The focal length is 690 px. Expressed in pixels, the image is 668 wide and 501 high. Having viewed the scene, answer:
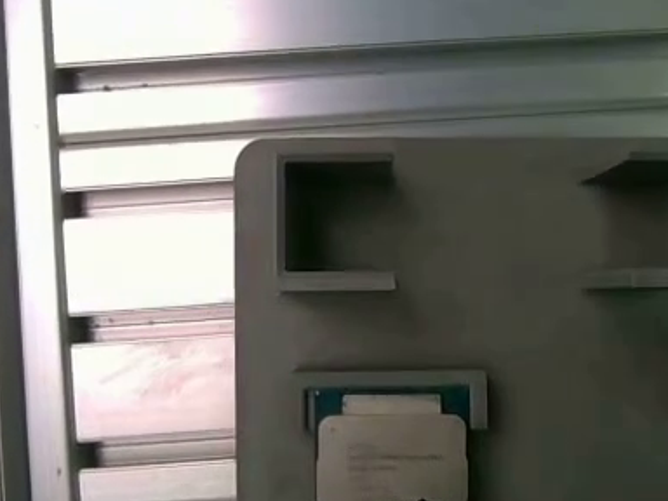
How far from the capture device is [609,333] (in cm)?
21.1

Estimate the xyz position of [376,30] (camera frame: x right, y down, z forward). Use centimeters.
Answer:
(1.4, -7.1, 22.5)

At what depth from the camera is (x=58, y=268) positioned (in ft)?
0.74

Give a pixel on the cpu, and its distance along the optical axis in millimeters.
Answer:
(390, 463), 196 millimeters

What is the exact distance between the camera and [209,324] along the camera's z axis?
22.2 cm

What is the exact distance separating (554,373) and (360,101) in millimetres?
105

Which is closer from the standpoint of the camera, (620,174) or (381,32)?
(620,174)

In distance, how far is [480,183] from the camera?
0.704 feet

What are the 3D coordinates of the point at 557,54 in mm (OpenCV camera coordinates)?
(73, -64, 223)

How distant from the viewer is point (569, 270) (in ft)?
0.70

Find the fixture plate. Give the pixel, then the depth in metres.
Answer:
(599, 400), 0.210 metres

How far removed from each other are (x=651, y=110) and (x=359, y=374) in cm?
12.8

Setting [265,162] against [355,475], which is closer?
[355,475]

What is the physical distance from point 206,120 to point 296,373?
0.09 meters

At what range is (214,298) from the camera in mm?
222

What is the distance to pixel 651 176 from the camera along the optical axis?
19.7cm

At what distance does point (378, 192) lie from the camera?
0.707 feet

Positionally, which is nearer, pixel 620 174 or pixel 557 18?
pixel 620 174

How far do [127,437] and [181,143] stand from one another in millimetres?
95
